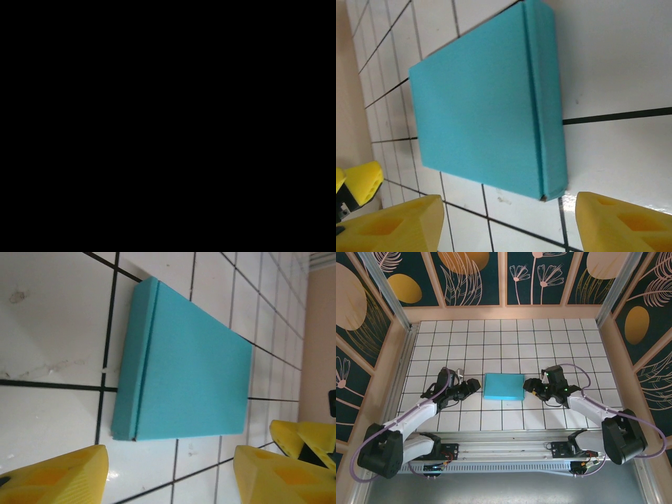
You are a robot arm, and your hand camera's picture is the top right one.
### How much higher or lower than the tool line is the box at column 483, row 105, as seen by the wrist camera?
up 1.4cm

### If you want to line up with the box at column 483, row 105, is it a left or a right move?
left

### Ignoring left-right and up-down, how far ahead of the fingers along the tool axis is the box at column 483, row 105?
9.1cm

